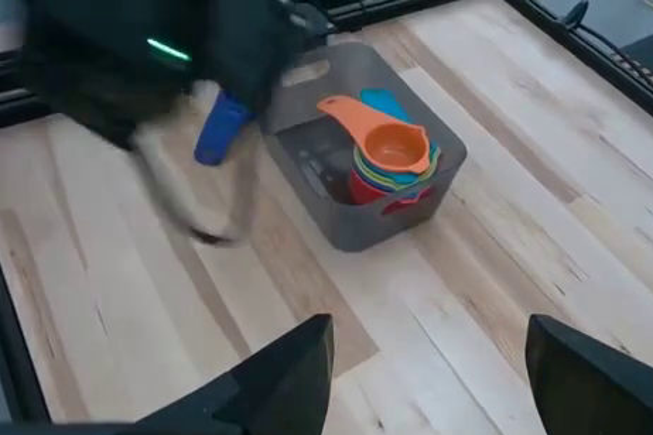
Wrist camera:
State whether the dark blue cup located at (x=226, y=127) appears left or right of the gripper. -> left
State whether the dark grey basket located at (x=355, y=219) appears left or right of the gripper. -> left
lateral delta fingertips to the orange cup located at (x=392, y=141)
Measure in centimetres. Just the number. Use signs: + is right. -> -1.0
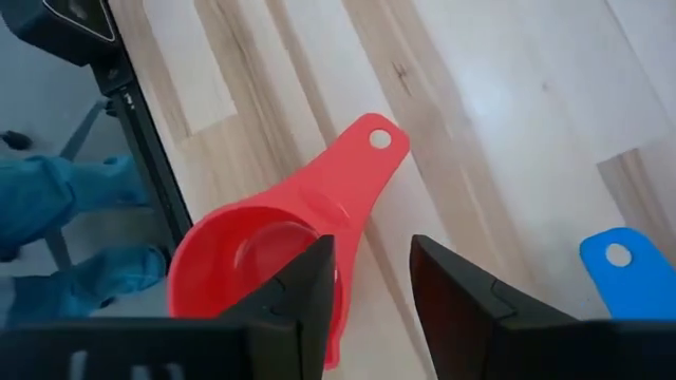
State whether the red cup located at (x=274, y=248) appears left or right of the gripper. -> left
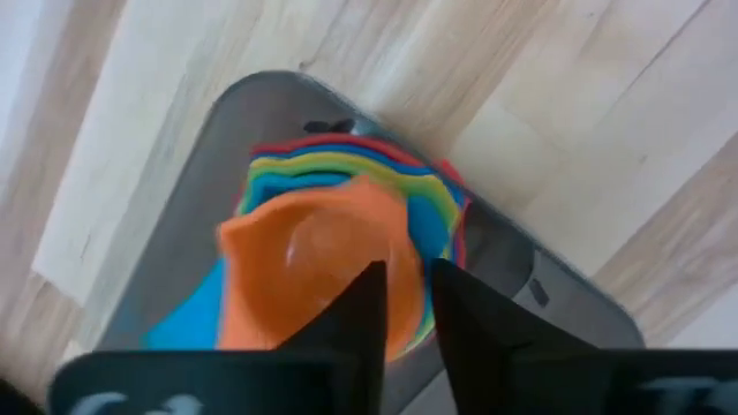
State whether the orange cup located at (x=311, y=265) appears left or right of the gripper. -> left
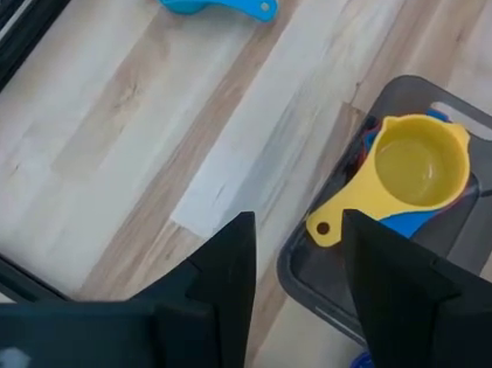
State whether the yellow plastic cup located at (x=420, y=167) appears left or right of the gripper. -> right
